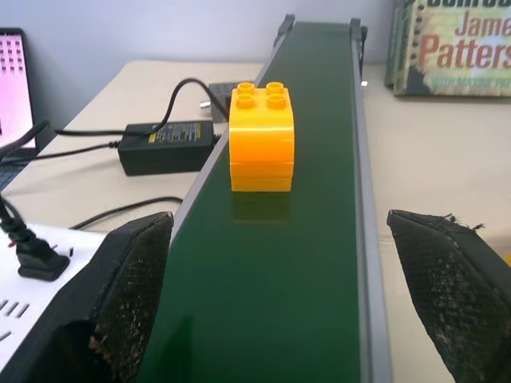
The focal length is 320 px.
Question: From this photo, how wide is the orange-yellow block near column 261, row 121?
Answer: 3.0cm

Question: What length does the orange-yellow block near column 261, row 121 have?
Answer: 5.5cm

